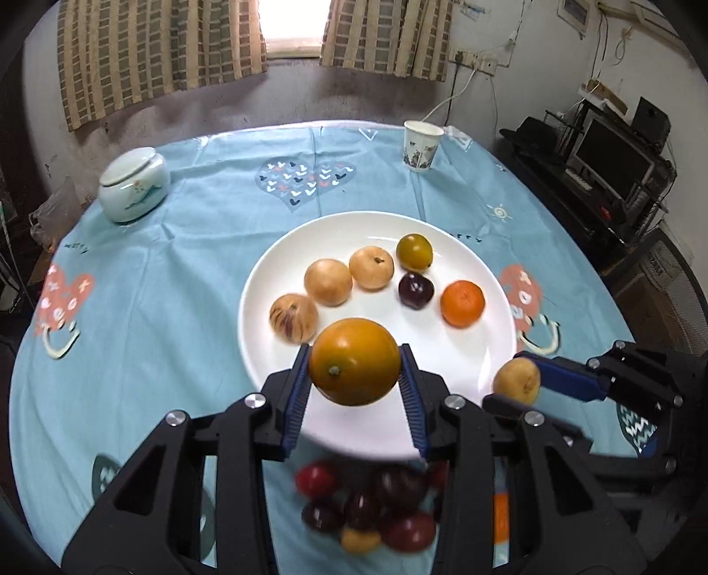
If the image were mistakenly rotated 180 degrees, which side of centre would the lidded white jar land on, right or left?
=> Right.
Which is nearer the right edge of the frame, the lidded white jar or the dark plum?
=> The dark plum.
If the picture were mirrored top-to-bottom, would the lidded white jar then sit nearer the top edge than the small orange at [463, 303]?
=> No.
If you removed whichever of the small orange at [463, 303] or the yellow-orange fruit at [354, 361] is further right in the image, which would remain?
=> The yellow-orange fruit.
For the small orange at [463, 303] to be deleted by the crop, which half of the frame should be trimmed off, right or left?
=> Right.
A rangefinder aimed at the yellow-orange fruit at [354, 361] accidentally measured the lidded white jar instead. Is the resulting reading for the yellow-orange fruit at [354, 361] too high or too low?
=> Too high.
